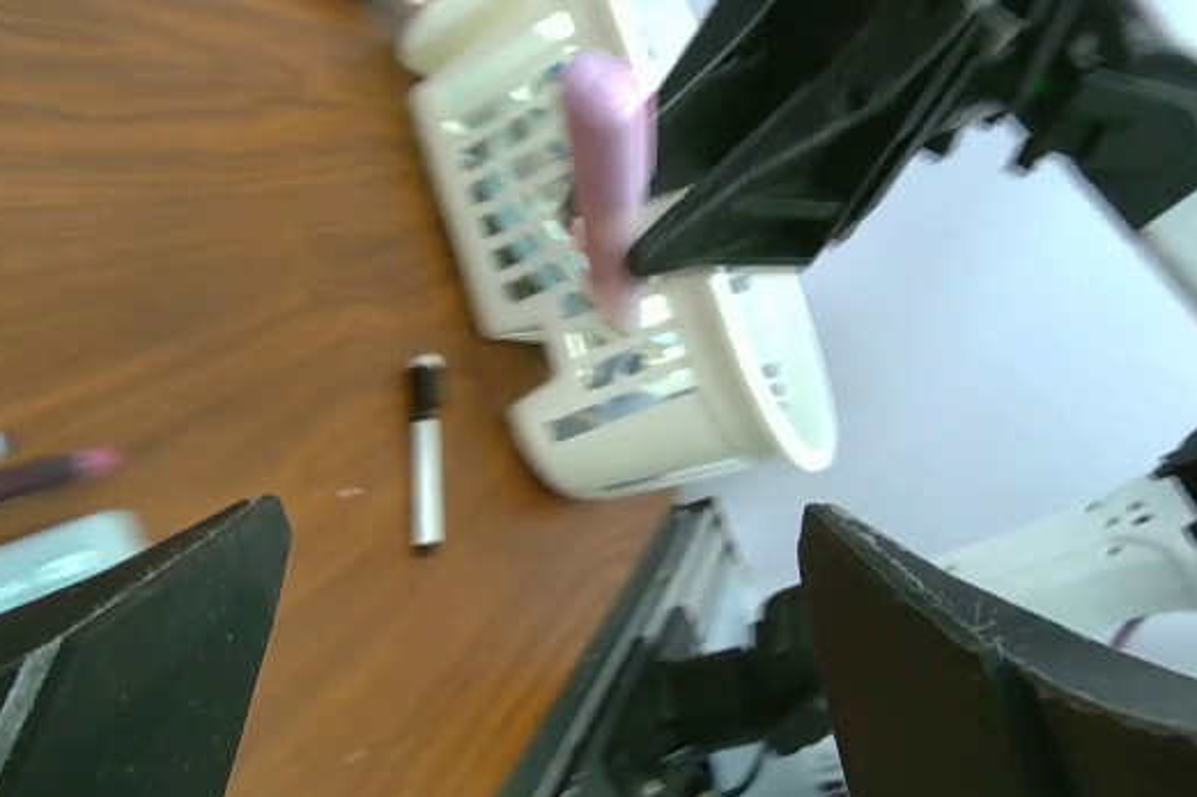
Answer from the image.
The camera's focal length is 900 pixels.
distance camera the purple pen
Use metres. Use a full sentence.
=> The z-distance from the camera to the purple pen is 0.211 m.
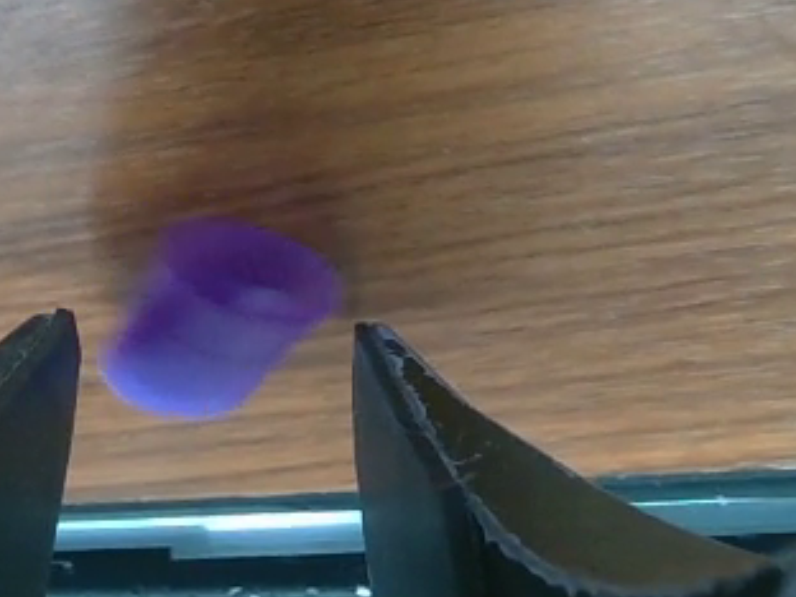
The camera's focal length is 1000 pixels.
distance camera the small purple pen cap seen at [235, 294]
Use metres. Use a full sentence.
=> The z-distance from the camera to the small purple pen cap seen at [235, 294] is 0.144 m.
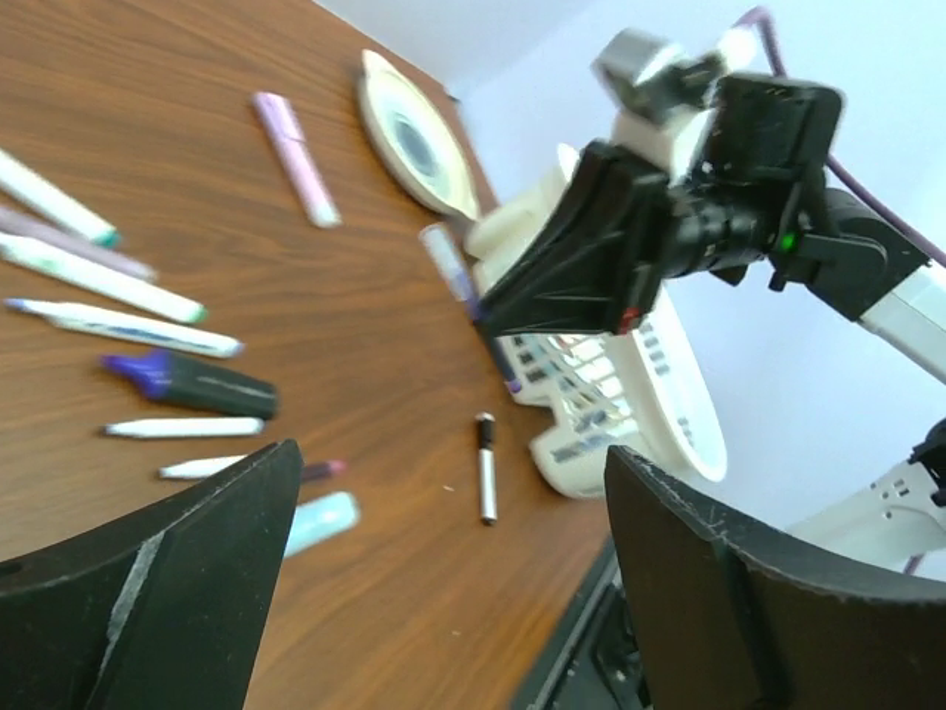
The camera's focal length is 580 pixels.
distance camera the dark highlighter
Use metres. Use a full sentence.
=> The z-distance from the camera to the dark highlighter is 0.288 m.
